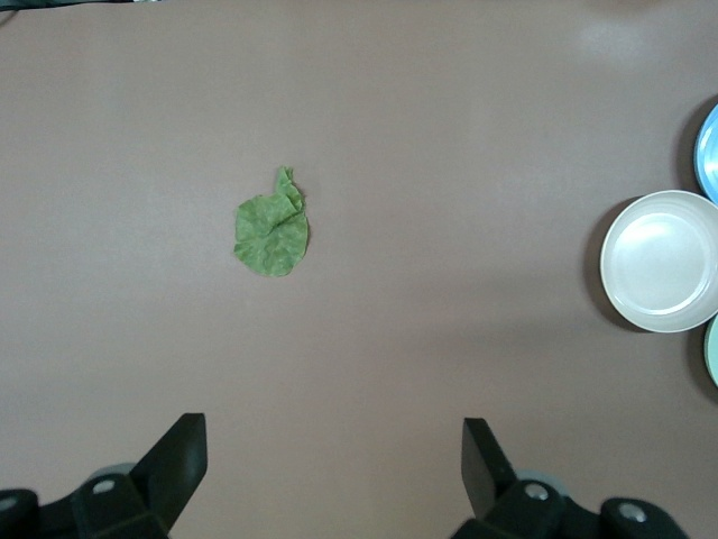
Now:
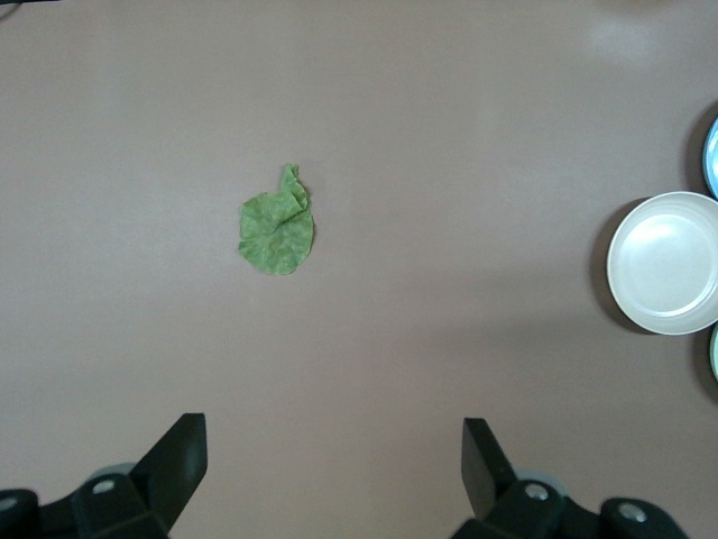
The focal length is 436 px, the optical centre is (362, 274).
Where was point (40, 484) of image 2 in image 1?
[41, 484]
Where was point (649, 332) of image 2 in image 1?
[643, 331]
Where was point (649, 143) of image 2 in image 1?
[640, 142]
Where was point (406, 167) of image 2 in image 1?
[400, 169]
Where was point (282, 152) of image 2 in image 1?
[276, 154]
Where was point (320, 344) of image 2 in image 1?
[316, 345]
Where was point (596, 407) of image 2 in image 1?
[591, 405]
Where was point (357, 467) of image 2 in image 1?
[354, 468]
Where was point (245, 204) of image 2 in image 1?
[240, 207]
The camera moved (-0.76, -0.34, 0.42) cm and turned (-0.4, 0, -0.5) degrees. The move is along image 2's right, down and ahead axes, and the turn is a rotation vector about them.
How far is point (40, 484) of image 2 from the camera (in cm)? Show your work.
In image 1: (41, 484)
Lens distortion: small
With the camera's turn undone = (41, 484) rotated by (0.4, 0, 0.5) degrees = (40, 477)
Disparity in y = 477 − 484 = -7 px, too small to triangulate
Depth ≈ 62.1 cm
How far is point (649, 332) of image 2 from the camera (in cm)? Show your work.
In image 1: (643, 331)
Lens distortion: small
With the camera's turn undone = (643, 331) rotated by (0.4, 0, 0.5) degrees = (642, 330)
Disparity in x = 642 − 649 = -7 px, too small to triangulate
Depth ≈ 62.5 cm
